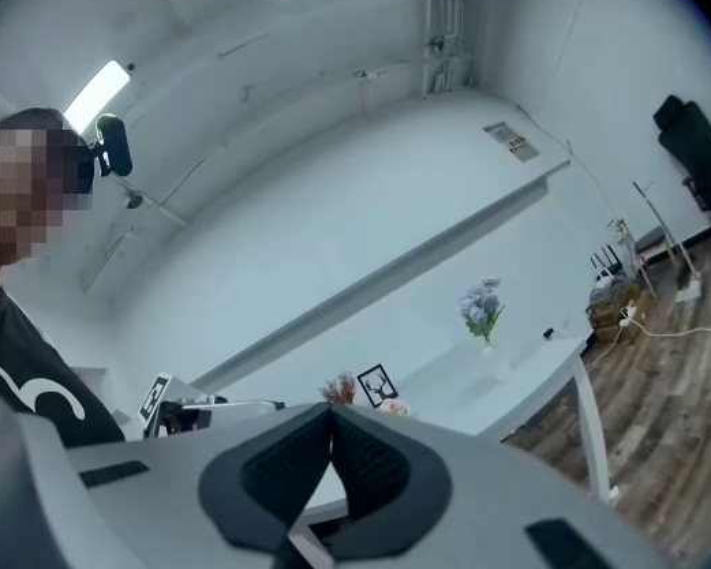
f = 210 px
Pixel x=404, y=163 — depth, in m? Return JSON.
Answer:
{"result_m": 1.63}
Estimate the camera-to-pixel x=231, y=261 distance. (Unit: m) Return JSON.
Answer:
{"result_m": 1.54}
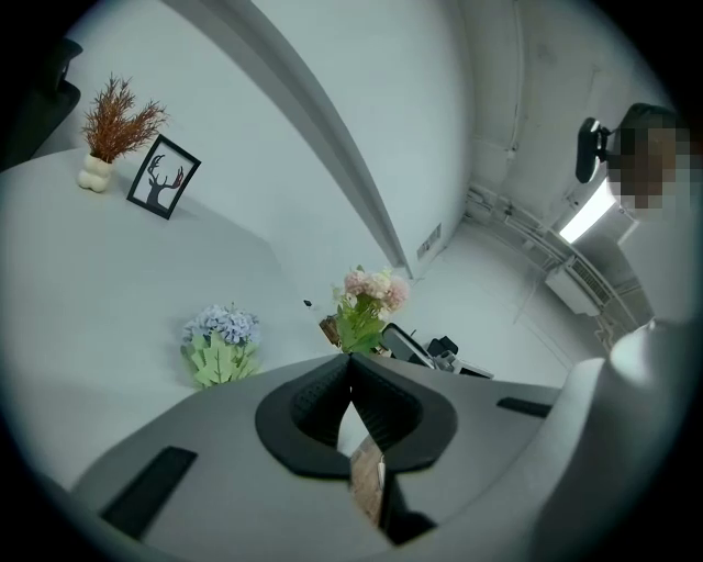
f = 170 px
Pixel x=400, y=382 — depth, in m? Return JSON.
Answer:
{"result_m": 0.07}
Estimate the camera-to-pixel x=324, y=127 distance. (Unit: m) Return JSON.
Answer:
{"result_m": 0.68}
